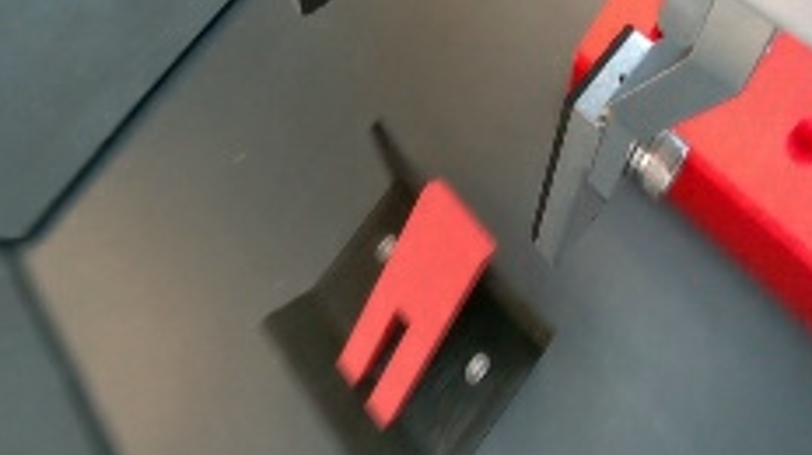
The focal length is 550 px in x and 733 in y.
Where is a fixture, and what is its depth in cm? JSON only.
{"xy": [414, 372], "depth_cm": 28.6}
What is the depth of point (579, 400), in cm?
30.8
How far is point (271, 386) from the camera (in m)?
0.337
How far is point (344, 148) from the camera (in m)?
0.366
